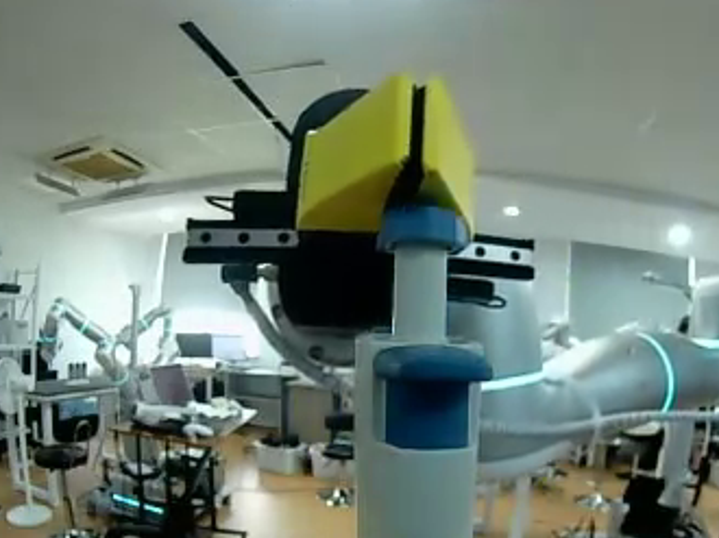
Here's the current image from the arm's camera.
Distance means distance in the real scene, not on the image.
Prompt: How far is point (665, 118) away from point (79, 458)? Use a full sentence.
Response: Measured in 3D, the distance from point (665, 118) to point (79, 458) is 148.9 inches.

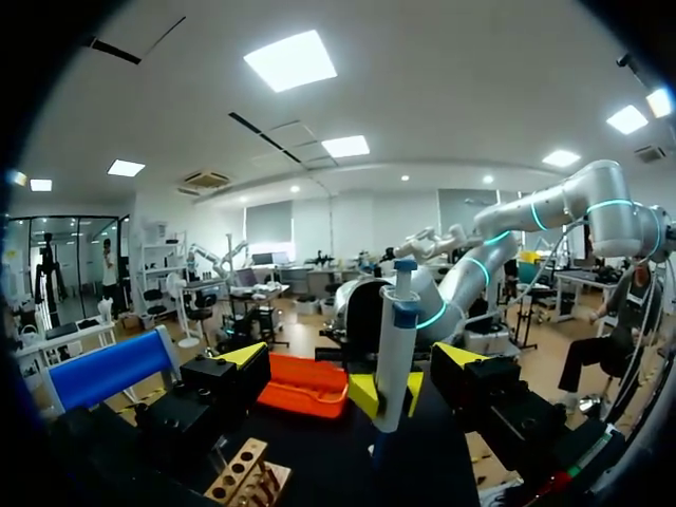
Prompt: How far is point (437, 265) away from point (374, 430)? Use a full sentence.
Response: Measured in 3D, the distance from point (437, 265) to point (374, 430) is 176.4 inches.

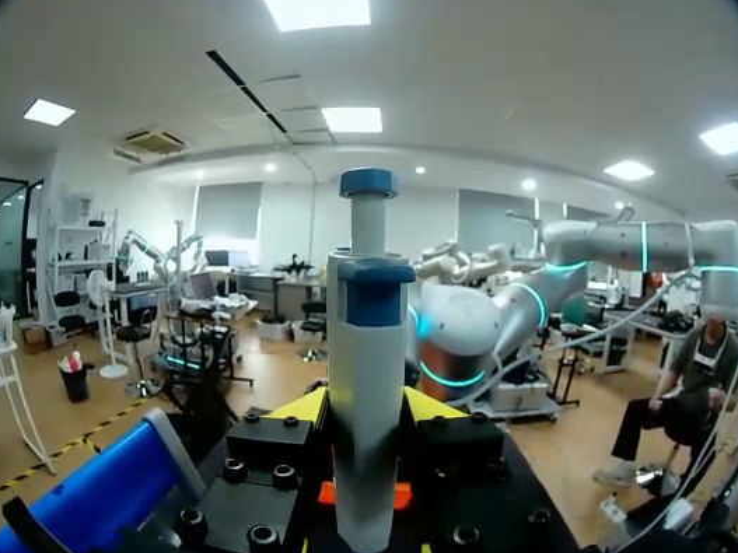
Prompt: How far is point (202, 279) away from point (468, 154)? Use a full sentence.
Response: Measured in 3D, the distance from point (202, 279) to point (468, 154) is 133.4 inches.

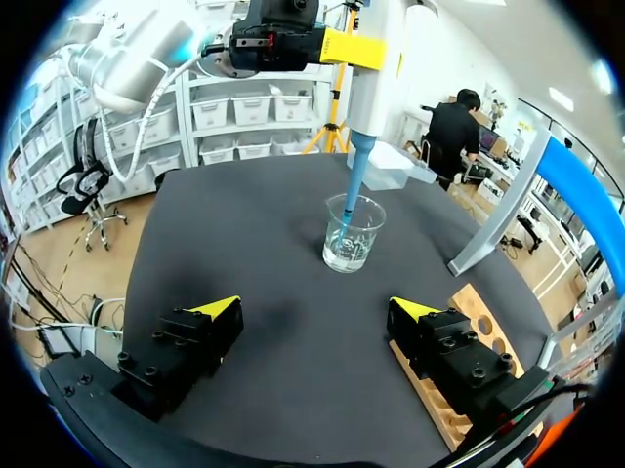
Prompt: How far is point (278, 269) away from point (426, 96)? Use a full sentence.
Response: Measured in 3D, the distance from point (278, 269) to point (426, 96) is 120.8 inches.

